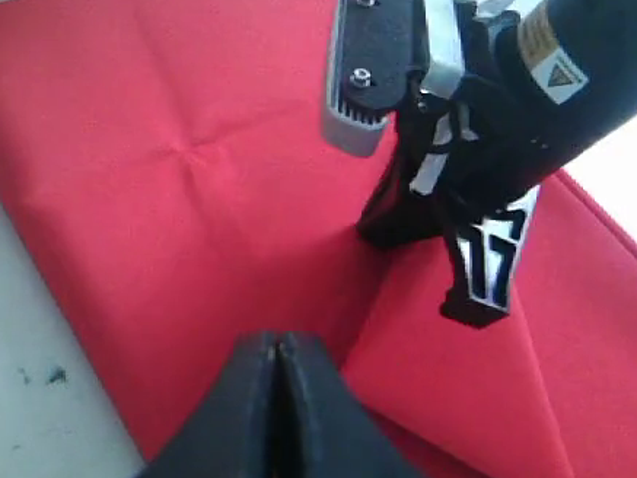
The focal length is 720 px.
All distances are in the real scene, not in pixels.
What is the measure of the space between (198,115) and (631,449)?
0.935 feet

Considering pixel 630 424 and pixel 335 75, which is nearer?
pixel 335 75

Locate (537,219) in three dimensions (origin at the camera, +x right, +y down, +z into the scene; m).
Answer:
(0.130, -0.012, 0.438)

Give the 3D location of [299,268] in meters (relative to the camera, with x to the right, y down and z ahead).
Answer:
(-0.010, 0.015, 0.375)

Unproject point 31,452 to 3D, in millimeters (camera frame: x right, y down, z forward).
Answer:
(-119, 88, 298)

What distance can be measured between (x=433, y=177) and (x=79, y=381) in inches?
7.00

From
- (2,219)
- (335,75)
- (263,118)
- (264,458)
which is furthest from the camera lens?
(263,118)

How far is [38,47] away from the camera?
39.0 centimetres

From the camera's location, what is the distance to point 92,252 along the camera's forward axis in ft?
1.13

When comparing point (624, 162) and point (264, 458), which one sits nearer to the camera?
point (264, 458)

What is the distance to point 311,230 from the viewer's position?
389 millimetres

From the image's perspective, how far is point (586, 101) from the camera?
24.0 cm

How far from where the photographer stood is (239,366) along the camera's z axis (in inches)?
4.03

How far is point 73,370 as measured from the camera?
31.9 centimetres

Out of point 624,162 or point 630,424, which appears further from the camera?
point 624,162

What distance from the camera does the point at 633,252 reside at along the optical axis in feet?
1.45

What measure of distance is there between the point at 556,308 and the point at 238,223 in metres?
0.18

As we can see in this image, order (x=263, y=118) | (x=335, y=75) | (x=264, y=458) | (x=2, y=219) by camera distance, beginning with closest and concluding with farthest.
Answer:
(x=264, y=458) → (x=335, y=75) → (x=2, y=219) → (x=263, y=118)

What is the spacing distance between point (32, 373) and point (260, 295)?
111 millimetres

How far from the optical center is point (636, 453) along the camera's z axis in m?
0.38

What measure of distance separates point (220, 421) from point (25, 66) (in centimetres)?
35.0

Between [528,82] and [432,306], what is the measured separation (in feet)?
0.49

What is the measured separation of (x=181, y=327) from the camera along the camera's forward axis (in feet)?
1.11
